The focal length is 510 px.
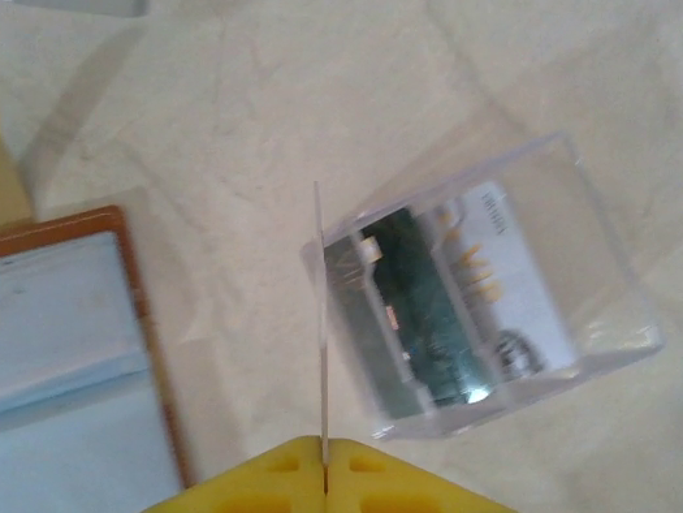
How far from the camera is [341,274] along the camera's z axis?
0.257 metres

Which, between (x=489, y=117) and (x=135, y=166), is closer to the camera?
(x=135, y=166)

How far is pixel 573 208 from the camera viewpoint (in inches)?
11.51

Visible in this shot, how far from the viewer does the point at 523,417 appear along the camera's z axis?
0.878 feet

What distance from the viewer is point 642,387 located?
0.282m

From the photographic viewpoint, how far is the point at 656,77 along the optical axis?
1.038ft

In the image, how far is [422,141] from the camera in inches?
11.19

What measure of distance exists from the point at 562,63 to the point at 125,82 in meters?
0.246

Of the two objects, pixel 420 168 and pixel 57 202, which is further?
pixel 420 168

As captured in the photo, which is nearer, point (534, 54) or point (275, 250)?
point (275, 250)

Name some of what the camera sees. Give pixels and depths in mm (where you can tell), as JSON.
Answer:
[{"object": "holder", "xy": [38, 392], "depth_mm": 220}, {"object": "clear plastic box", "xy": [558, 221]}]

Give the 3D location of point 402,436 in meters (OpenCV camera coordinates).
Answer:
(0.031, 0.091, 0.256)

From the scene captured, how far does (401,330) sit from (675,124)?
221 millimetres

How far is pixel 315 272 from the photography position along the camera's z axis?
0.262 meters

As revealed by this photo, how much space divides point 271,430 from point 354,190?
0.425 ft

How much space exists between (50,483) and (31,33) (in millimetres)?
222

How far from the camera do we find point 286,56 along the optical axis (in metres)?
0.280

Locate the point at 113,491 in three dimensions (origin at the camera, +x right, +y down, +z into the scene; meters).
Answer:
(-0.100, 0.103, 0.215)
